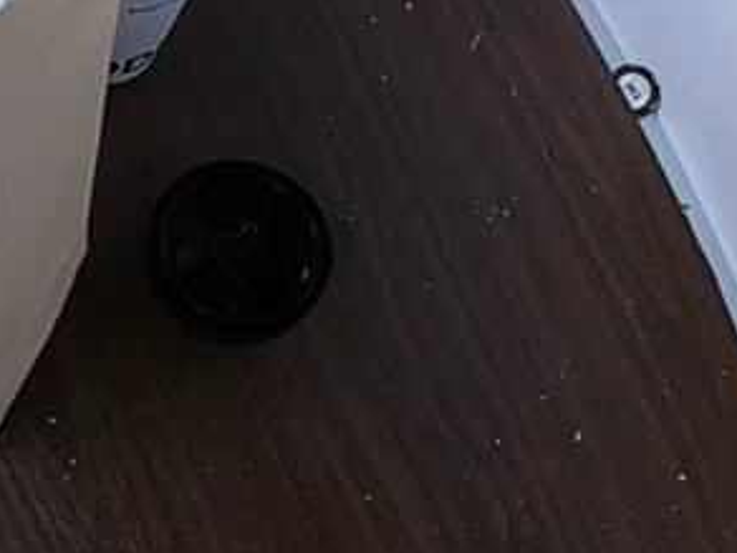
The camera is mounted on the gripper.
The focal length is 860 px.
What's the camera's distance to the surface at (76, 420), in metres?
0.383m.

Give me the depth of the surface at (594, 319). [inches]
20.2in.

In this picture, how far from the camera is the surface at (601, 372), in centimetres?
50.4cm.

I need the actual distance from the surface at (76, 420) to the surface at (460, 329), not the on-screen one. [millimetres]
212mm.

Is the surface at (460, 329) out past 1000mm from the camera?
No.

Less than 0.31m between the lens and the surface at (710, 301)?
No.

